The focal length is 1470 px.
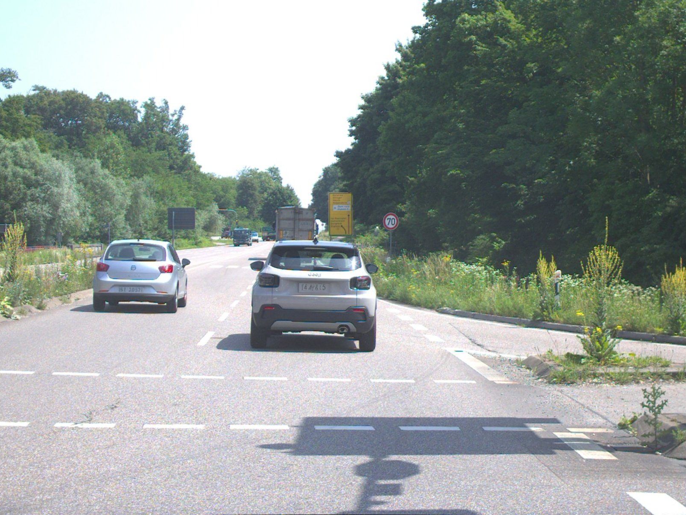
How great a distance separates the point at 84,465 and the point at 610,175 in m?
33.4

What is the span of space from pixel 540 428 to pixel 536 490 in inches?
140

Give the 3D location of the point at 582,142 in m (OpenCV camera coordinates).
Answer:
(6.70, -3.19, 41.06)

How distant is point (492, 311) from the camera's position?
31019 millimetres

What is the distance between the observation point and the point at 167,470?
32.6 feet

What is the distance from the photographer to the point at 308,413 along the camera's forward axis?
13521mm

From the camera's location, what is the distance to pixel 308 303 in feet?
64.2

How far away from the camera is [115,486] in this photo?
925 cm

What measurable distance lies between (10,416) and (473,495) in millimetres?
5289

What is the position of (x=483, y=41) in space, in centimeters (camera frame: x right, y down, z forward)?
(501, -764, 5249)

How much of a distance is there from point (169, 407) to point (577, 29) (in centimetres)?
3148

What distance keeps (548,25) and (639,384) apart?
2952 cm

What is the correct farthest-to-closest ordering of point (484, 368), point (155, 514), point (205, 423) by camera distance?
point (484, 368), point (205, 423), point (155, 514)

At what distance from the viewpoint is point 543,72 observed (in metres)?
45.1

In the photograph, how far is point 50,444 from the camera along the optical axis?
11107 mm

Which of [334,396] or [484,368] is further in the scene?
[484,368]

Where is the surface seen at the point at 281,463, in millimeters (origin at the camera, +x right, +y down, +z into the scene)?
(-437, 1441, 10371)

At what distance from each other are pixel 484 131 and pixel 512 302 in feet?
82.9

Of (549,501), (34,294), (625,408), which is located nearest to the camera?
(549,501)

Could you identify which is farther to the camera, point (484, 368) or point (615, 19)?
point (615, 19)

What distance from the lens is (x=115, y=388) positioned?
50.3ft

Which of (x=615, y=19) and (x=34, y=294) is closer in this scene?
(x=34, y=294)

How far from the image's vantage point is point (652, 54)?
3728 cm
